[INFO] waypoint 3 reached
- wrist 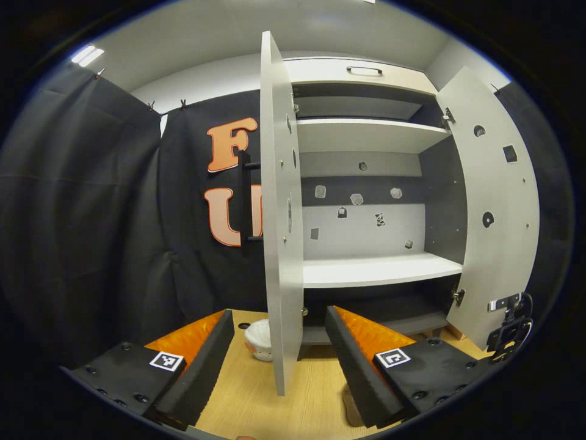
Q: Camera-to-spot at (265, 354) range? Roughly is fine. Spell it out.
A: Forty-four centimetres.
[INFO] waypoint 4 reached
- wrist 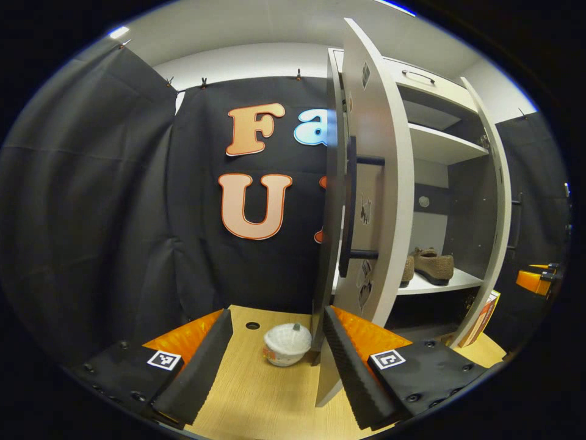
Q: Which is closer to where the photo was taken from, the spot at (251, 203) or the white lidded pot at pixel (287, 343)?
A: The white lidded pot at pixel (287, 343).
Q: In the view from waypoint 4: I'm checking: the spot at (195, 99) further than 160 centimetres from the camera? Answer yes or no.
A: No.
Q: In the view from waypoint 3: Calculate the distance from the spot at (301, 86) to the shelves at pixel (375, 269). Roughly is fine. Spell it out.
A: Sixty-nine centimetres.
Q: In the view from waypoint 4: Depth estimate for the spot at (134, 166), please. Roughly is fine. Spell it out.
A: Fifty-seven centimetres.
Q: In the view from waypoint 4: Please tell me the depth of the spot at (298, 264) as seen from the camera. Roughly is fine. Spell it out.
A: Eighty-four centimetres.
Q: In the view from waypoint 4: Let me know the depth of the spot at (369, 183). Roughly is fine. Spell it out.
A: Twenty-two centimetres.
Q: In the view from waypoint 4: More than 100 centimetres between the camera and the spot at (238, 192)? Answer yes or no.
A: No.
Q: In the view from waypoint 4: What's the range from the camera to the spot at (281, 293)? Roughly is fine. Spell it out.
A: Eighty-seven centimetres.
